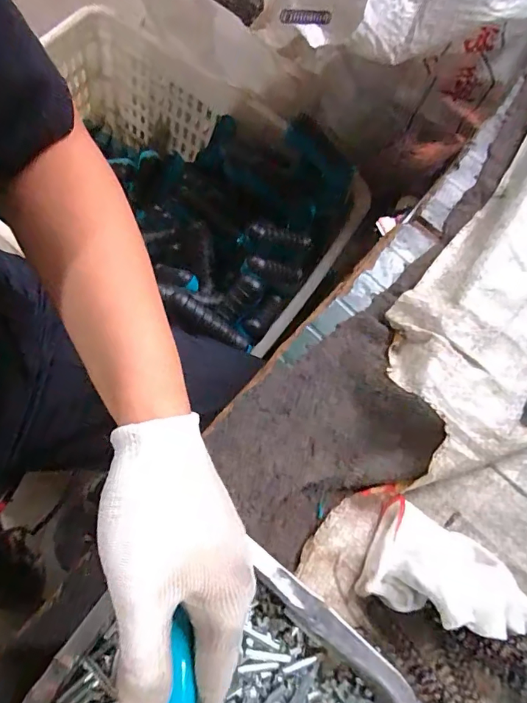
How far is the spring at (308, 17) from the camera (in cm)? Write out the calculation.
Edge pixels: (279, 16), (331, 18)
Physical size ≈ 5.6 cm
Size in pixels = √((331 - 279)² + (18 - 16)²) = 52 px
Focal length ≈ 460 px
Depth = focal length × physical size / size in pixels = 460 × 5.6 / 52 = 49.5 cm
